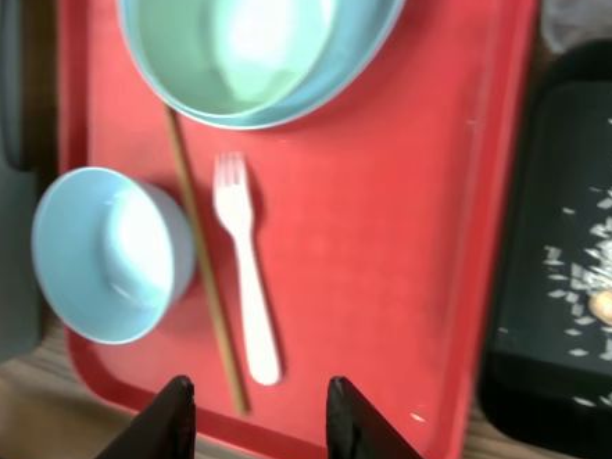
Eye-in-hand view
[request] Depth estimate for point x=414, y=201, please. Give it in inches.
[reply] 10.5 in
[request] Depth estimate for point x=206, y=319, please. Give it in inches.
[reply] 12.6 in
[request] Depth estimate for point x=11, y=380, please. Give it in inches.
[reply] 15.9 in
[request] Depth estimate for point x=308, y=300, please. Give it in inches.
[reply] 11.6 in
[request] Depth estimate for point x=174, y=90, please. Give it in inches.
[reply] 10.2 in
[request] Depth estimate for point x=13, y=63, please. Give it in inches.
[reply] 13.2 in
